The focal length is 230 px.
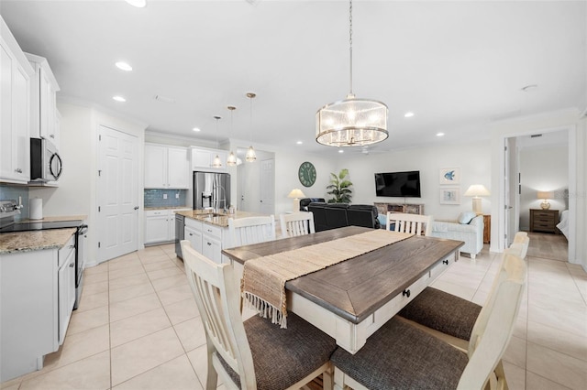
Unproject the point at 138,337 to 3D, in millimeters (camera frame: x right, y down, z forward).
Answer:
(-1288, 1188, 1910)

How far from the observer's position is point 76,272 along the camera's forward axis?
2260 mm

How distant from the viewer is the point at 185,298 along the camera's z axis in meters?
2.57

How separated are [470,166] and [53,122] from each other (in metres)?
7.94

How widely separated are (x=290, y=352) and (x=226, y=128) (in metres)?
4.58

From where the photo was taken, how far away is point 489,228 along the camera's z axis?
16.9ft

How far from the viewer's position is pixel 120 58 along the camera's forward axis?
2.36m

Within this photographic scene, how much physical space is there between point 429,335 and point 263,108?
140 inches

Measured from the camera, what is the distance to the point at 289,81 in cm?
284

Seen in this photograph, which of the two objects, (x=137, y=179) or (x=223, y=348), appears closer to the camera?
(x=223, y=348)

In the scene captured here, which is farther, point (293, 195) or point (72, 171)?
point (293, 195)

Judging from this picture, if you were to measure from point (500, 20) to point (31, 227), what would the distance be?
4.52 metres

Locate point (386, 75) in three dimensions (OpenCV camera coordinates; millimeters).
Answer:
(1084, -1394, 2670)

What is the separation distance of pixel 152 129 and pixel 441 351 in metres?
5.74

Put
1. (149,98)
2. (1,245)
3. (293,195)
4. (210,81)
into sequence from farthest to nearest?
(293,195), (149,98), (210,81), (1,245)

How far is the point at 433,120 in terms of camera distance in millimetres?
4324

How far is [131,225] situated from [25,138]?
107 inches

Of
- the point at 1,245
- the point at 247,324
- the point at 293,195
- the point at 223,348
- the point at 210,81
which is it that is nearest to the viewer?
the point at 223,348

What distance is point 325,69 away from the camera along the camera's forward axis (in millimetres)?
2549

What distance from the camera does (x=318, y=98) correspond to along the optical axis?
336 cm

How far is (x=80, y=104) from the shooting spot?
344cm

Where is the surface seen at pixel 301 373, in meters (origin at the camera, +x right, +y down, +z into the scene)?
(0.03, 0.76, 0.97)

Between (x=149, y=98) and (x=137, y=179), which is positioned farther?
(x=137, y=179)
